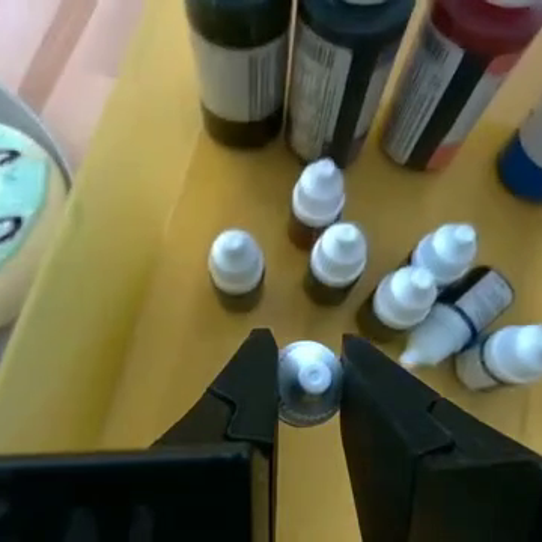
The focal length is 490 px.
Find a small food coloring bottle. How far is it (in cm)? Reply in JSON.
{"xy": [235, 261], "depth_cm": 14.7}
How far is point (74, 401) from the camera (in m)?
0.149
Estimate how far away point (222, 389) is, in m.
0.078
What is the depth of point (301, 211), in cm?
16.5
